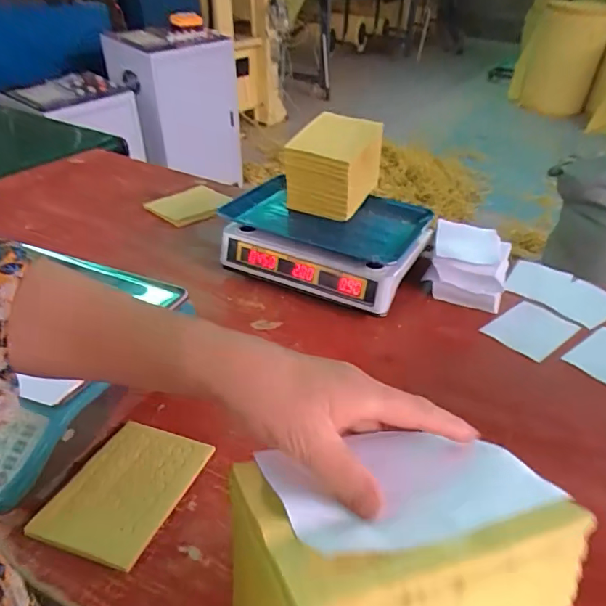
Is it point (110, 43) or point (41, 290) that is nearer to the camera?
point (41, 290)

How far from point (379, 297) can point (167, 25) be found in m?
2.210

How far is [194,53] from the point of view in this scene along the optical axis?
239.2 cm

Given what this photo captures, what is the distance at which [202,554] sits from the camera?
1.474ft

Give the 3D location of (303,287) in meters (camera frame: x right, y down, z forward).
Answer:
(0.003, -0.023, 0.809)

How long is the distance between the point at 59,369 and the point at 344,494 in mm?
207

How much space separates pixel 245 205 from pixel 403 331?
1.148 feet

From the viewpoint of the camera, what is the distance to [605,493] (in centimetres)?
48.9

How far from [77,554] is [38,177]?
1092 millimetres

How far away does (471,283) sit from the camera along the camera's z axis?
0.809 m

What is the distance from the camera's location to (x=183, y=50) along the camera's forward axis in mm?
2359

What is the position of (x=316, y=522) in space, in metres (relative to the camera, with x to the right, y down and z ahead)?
(0.007, 0.112, 0.234)

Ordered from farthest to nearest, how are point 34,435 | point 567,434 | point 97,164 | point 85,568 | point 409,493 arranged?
point 97,164 > point 567,434 > point 34,435 > point 85,568 > point 409,493

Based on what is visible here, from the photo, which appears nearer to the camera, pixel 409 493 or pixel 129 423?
pixel 409 493

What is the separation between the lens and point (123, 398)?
60.6 cm

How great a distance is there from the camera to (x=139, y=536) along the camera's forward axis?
1.519 feet

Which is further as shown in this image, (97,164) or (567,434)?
(97,164)

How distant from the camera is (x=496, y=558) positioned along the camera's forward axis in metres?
0.203

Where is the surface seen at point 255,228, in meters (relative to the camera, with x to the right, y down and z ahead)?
(-0.075, -0.120, 0.835)

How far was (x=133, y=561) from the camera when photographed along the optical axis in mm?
445

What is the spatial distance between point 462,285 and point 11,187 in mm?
1101

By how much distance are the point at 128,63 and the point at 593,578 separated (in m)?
2.468

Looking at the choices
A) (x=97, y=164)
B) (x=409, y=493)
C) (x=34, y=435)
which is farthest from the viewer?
(x=97, y=164)
